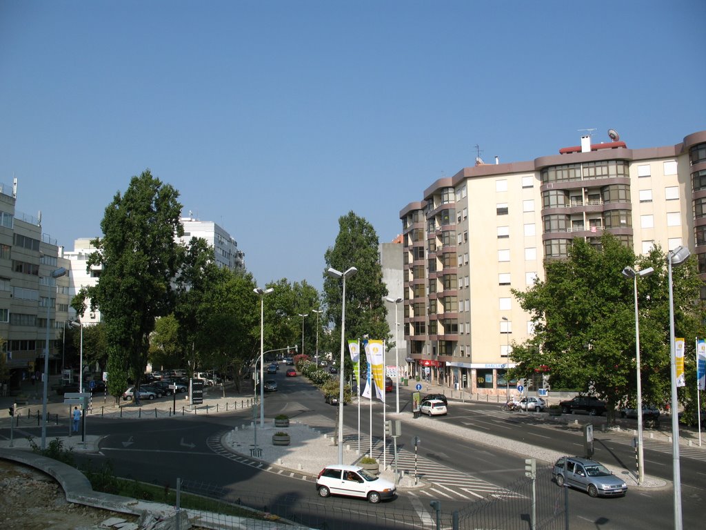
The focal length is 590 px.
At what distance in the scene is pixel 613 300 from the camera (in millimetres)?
42188

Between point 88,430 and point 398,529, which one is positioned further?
point 88,430

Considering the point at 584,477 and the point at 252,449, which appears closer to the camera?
the point at 584,477

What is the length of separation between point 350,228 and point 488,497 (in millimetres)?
46307

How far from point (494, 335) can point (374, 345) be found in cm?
4255

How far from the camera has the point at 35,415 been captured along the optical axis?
48.8 m

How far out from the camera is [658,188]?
65.6 m

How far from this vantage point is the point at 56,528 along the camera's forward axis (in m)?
12.3

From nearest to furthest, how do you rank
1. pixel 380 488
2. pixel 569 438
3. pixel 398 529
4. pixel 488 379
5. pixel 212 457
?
1. pixel 398 529
2. pixel 380 488
3. pixel 212 457
4. pixel 569 438
5. pixel 488 379

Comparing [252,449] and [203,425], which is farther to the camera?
[203,425]

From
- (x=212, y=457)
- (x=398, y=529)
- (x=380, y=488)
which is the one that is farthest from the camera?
(x=212, y=457)

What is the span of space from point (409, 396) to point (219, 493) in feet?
167

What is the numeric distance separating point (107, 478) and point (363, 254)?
5010 centimetres

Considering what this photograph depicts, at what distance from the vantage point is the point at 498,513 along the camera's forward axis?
20359 mm

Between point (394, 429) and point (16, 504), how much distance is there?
54.1 ft

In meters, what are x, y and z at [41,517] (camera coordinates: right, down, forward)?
(-6.90, 5.58, 13.04)

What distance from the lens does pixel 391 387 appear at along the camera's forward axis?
76.0 metres

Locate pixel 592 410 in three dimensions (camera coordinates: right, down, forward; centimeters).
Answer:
(2195, 1330, 5400)

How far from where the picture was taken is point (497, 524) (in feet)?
61.9

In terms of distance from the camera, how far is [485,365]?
71.1 m

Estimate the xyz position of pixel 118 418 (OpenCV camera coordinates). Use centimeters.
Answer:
(-1955, 1277, 4906)

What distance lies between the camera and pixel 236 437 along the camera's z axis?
3866cm

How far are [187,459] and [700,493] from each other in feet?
78.2
